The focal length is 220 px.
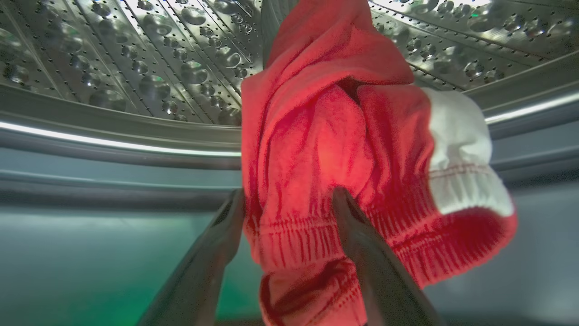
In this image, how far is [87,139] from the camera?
122 millimetres

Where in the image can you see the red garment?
[325,150]

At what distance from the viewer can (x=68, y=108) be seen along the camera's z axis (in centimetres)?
13.1
